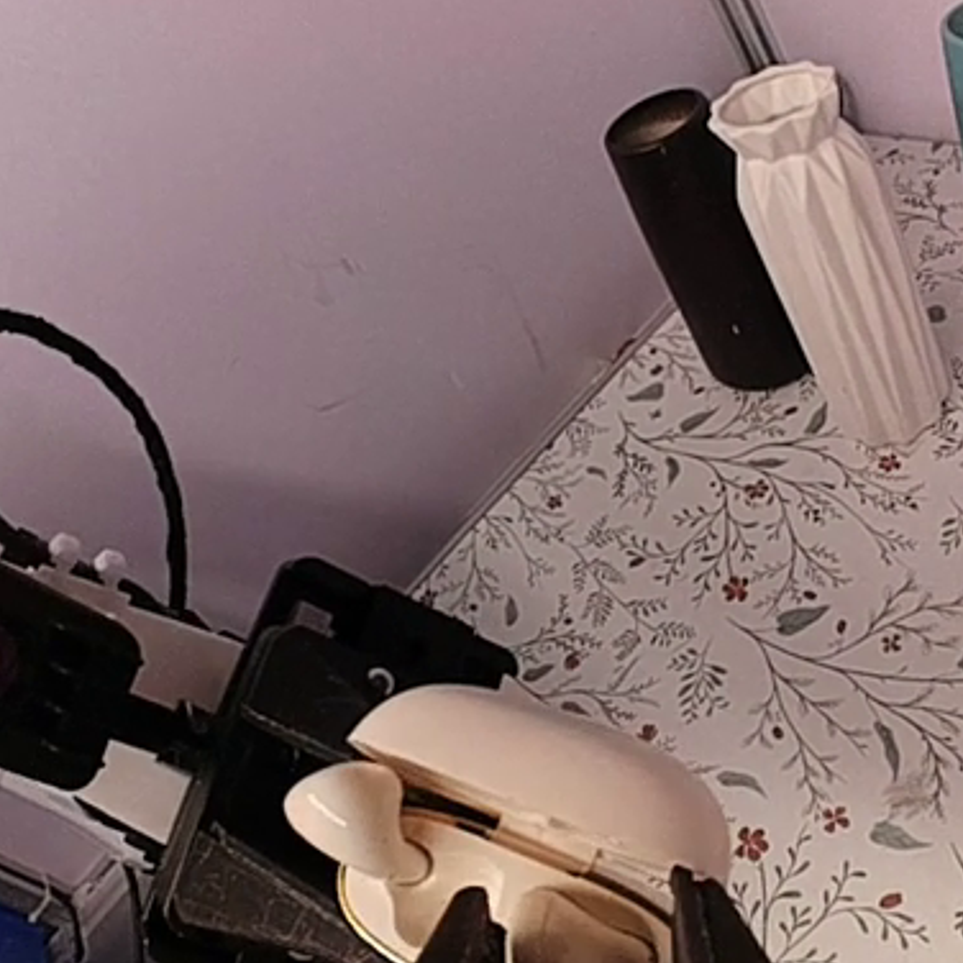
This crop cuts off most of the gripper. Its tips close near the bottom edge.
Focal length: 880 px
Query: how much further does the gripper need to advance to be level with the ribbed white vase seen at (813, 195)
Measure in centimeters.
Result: 36.6 cm
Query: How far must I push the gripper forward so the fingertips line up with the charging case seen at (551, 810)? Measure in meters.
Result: 0.008 m
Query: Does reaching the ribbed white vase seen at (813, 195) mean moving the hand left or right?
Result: right
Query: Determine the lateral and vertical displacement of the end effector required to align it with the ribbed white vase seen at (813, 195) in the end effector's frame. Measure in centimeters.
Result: right: 11.9 cm, up: 3.7 cm
